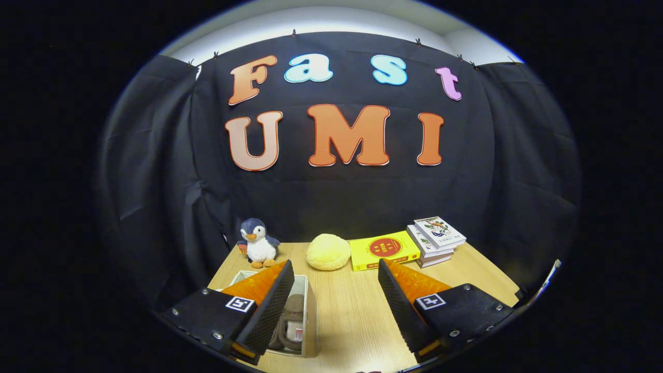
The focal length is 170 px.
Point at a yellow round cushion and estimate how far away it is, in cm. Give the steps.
Location: (328, 252)
Opposite edges: (306, 252), (350, 252)
Size in pixels = 350 - 306 = 44 px
Physical size ≈ 15.9 cm
Distance from the camera = focal length * physical size / size in pixels = 170 * 15.9 / 44 = 61.4 cm
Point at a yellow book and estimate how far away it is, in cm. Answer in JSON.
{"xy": [392, 246], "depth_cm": 63.3}
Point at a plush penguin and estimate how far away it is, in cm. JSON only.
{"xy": [261, 244], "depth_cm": 58.1}
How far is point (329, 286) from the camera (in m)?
0.508
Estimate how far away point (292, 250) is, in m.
0.717
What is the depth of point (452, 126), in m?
0.705
